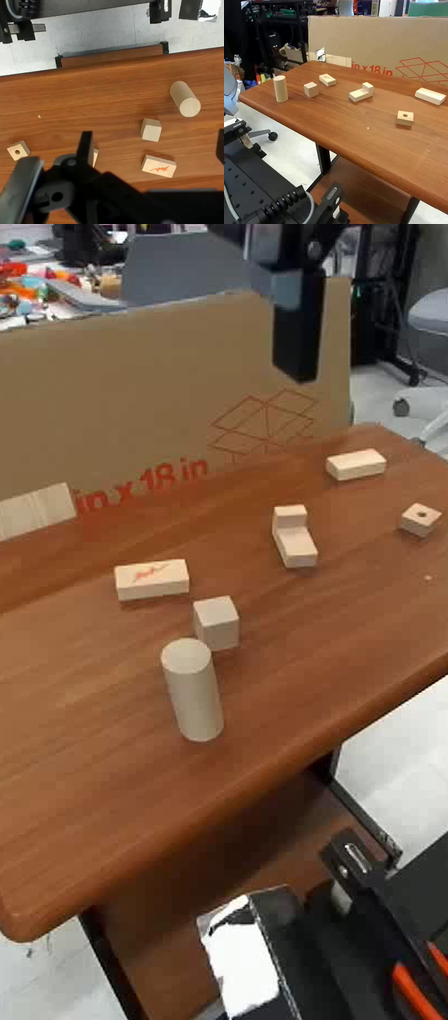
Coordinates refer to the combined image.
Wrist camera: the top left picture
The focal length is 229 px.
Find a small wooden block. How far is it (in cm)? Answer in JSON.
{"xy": [151, 130], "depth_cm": 40.1}
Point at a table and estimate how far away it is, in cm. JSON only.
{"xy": [89, 103], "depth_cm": 40.8}
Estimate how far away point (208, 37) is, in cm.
105.4
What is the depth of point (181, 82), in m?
0.38
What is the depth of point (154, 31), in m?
1.05
